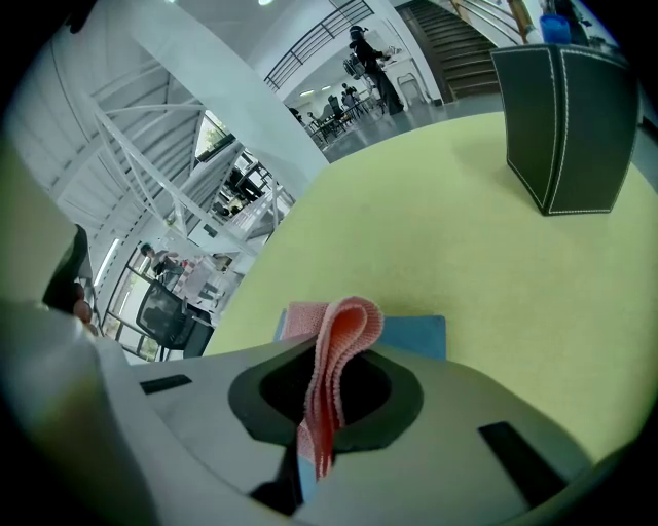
If I'm looking through this camera, how far away is the blue notebook at pixel (415, 335)?
Answer:
7.6 centimetres
Which is closest to the camera between the spot at (363, 318) and the spot at (458, 190)?
Answer:
the spot at (363, 318)
Estimate depth: the spot at (304, 188).
Answer:
88.3 centimetres
Is the spot at (227, 317) farther from the camera than the spot at (208, 201), or is it the other way around?
Answer:
the spot at (208, 201)
Between the spot at (425, 183) and the spot at (257, 177), which is at greater depth?
Answer:
the spot at (257, 177)
Now find how far the blue notebook at pixel (415, 335) is from the spot at (458, 190).
Answer:
14.3 centimetres
How distant is the spot at (363, 318) from the spot at (227, 317)?
Answer:
28.7 centimetres
